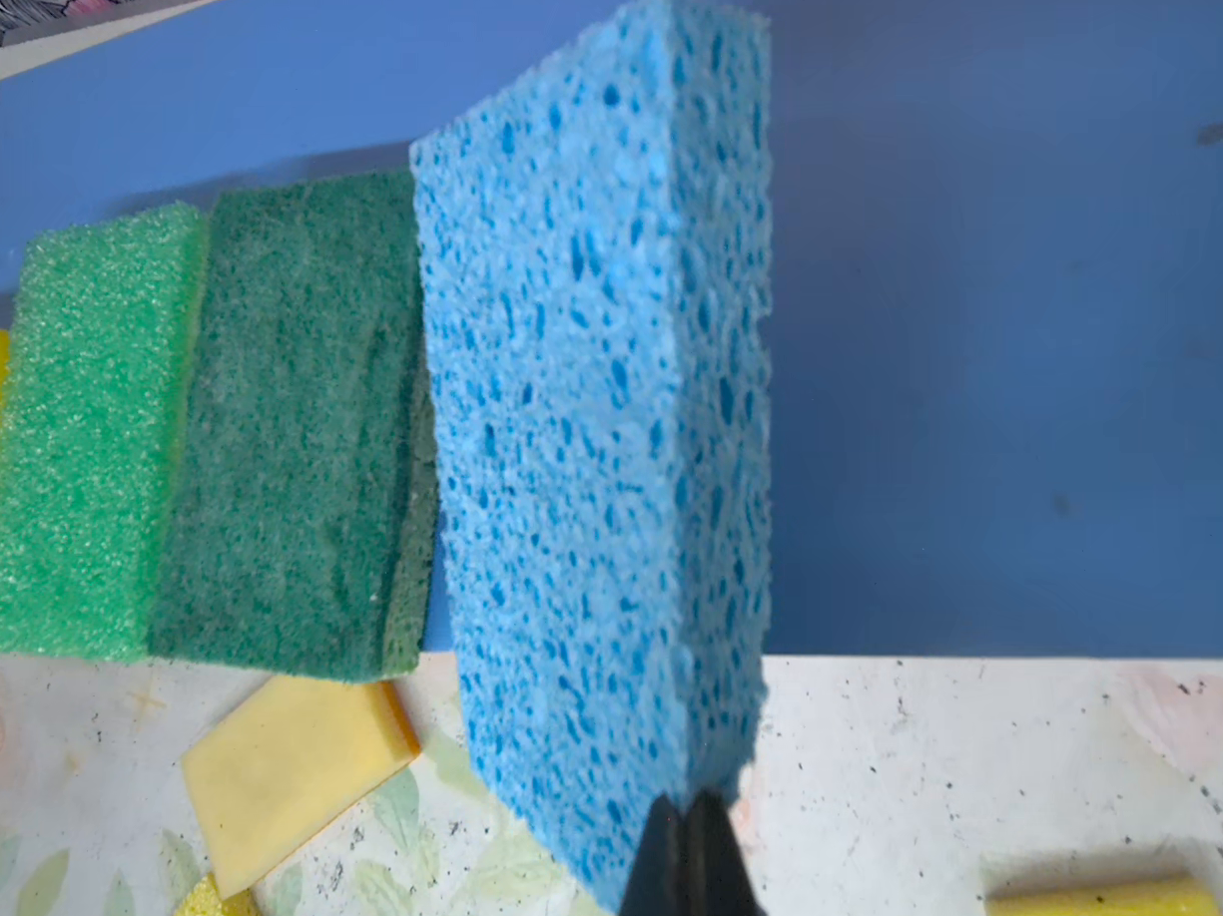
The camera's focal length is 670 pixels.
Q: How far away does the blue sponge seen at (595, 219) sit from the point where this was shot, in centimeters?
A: 8.6 centimeters
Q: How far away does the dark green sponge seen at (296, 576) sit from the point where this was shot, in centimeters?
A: 15.5 centimeters
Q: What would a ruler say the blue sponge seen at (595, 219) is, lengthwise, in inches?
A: 4.6 inches
